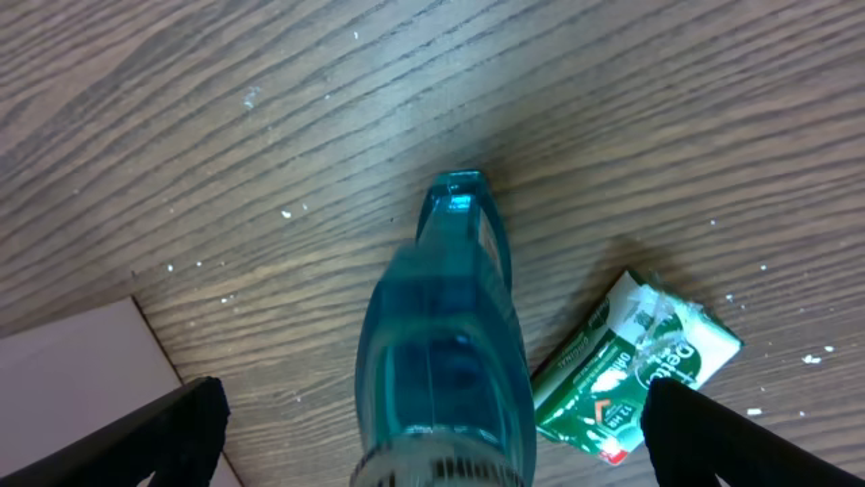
Give the horizontal offset in the image from the fingertips to the bottle.
Answer:
0.3 cm to the right
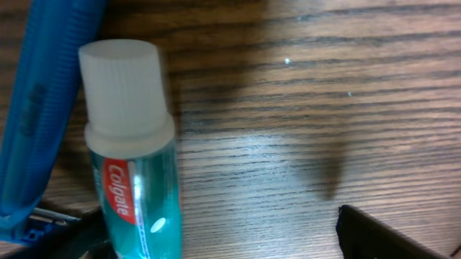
Give the horizontal offset in the image from the fingertips to the bottle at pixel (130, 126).
Answer:
2.2 cm to the left
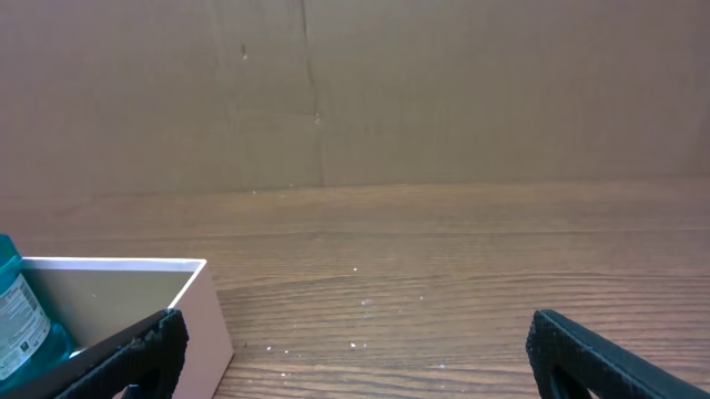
Give the horizontal offset in the image from the fingertips to the bottle.
Answer:
25.2 cm to the left
